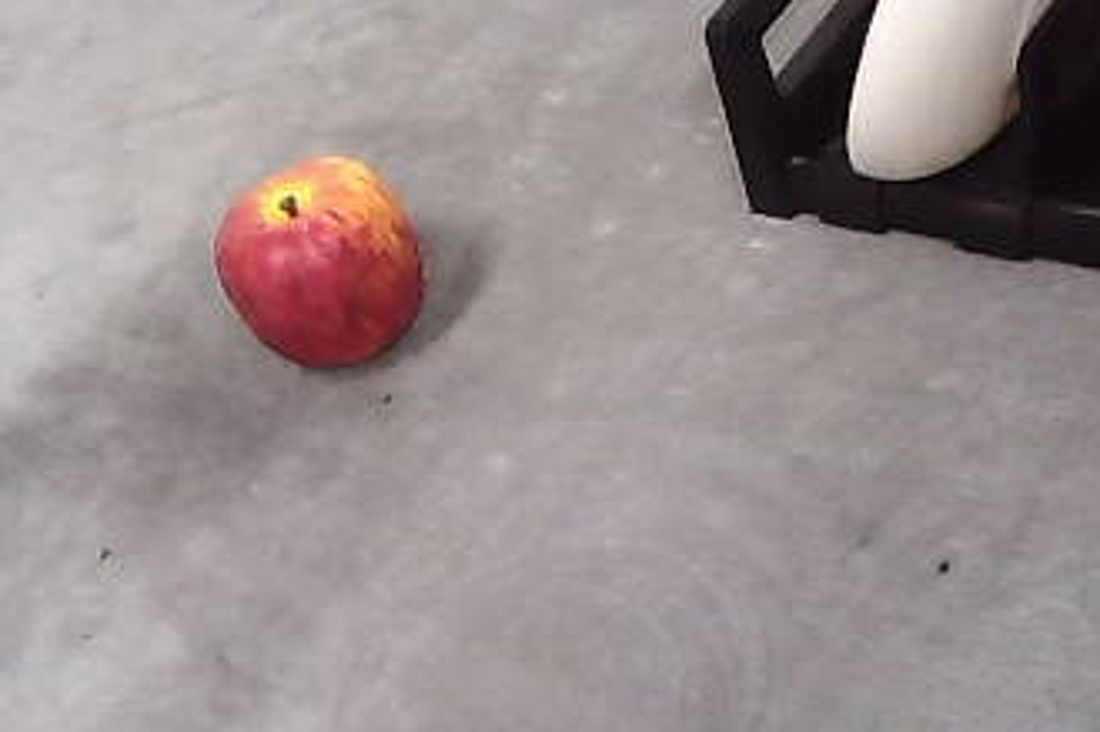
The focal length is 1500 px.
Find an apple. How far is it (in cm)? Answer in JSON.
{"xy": [315, 249], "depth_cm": 53.1}
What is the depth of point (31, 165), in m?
0.757
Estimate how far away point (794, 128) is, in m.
0.515
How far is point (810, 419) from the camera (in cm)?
47.5
